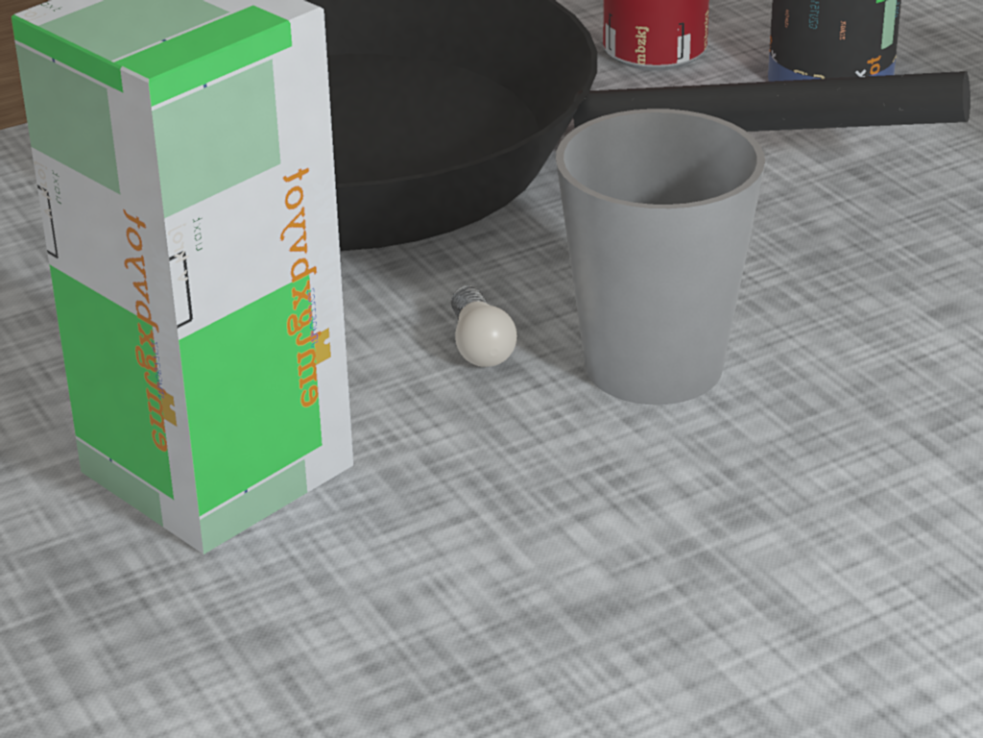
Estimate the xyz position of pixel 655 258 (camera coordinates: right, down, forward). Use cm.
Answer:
(6.0, -4.0, 79.5)

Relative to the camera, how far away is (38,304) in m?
0.912

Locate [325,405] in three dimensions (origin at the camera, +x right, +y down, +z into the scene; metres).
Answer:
(-0.060, 0.013, 0.787)

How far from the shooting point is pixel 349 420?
2.625 feet

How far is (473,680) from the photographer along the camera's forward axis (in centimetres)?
71.3

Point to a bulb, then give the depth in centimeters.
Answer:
(482, 329), 85.1 centimeters

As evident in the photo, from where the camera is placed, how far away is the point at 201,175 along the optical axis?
0.697 metres

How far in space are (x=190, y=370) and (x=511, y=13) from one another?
1.303 ft

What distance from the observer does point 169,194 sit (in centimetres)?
69.0

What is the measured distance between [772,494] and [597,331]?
0.095 meters

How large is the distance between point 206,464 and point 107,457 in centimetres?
5.7

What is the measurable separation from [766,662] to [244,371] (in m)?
0.204

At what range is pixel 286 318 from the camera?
2.471 feet

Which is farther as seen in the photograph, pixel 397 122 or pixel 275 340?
pixel 397 122

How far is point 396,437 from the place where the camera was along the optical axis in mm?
827

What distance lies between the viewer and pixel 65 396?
0.854m
